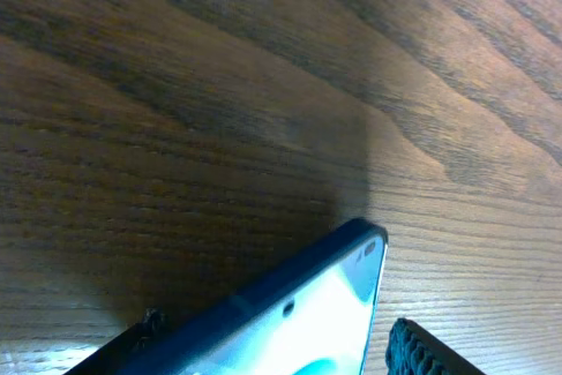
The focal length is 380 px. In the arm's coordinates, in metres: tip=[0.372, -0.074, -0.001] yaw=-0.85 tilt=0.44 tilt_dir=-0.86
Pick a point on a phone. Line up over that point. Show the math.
Phone: at (267, 357)
Spot straight below the gripper: (272, 340)
Gap right in the picture: about -0.006 m
Gap up in the picture: about 0.008 m (measured parallel to the ground, though from here the point appears below the landing spot)
Picture right, in the arm's axes = (cos(yaw), sin(yaw)) = (cos(-0.85), sin(-0.85)) = (0.660, -0.751)
Picture up, in the arm's axes = (-sin(yaw), cos(yaw)) = (0.751, 0.660)
Move = gap right * picture right + gap up * picture up = -0.006 * (0.660, -0.751) + 0.008 * (0.751, 0.660) = (0.002, 0.010) m
Target = tip + move = (0.372, -0.074) + (0.002, 0.010) = (0.374, -0.064) m
Distance to move = sqrt(0.002^2 + 0.010^2) = 0.010 m
Lined up already (within 0.02 m)? 0.010 < 0.02, so yes
